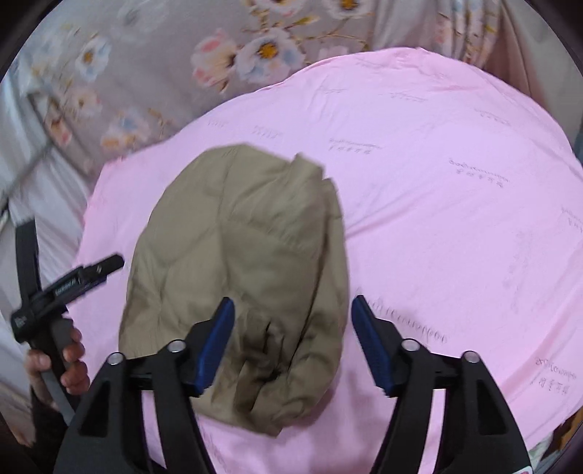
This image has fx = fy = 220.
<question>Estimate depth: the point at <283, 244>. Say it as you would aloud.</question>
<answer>sixteen centimetres</answer>
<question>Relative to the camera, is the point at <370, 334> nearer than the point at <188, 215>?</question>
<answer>yes</answer>
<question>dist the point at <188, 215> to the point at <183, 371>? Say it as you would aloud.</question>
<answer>eighteen centimetres</answer>
